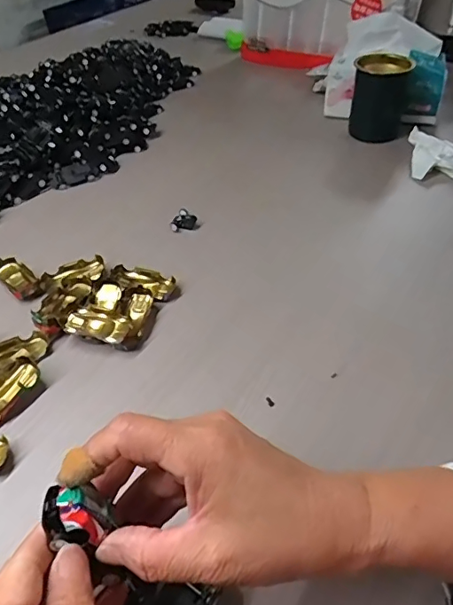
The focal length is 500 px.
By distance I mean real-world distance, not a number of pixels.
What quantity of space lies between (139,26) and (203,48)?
22.7 centimetres

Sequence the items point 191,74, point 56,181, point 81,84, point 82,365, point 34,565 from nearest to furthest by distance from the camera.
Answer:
point 34,565 < point 82,365 < point 56,181 < point 81,84 < point 191,74

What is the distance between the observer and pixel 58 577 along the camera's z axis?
0.24m

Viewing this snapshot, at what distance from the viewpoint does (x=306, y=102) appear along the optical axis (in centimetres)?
81.6

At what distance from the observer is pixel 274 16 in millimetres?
900

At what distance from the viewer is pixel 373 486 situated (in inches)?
10.48

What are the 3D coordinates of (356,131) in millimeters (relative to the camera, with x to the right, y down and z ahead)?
(200, -265, 766)

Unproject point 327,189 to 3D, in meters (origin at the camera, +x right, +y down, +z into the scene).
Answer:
(0.132, -0.150, 0.657)

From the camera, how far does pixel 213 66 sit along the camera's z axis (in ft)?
3.11

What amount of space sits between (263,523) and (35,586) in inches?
4.09

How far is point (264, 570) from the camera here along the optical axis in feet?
0.77

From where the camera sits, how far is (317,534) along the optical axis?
0.24 meters

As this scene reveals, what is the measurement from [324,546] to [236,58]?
0.94 m

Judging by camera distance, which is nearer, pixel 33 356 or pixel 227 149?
pixel 33 356

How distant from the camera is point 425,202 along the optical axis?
0.63m

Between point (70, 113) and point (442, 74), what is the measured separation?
523mm

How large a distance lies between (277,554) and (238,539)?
0.02 metres

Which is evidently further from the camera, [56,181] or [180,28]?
[180,28]

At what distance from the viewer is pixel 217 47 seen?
1031 millimetres

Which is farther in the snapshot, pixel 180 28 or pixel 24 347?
pixel 180 28

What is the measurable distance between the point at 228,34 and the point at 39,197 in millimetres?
652

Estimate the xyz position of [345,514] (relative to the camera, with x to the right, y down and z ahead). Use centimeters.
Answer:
(5.4, 9.7, 24.6)

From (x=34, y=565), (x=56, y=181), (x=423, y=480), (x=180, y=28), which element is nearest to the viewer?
(x=34, y=565)
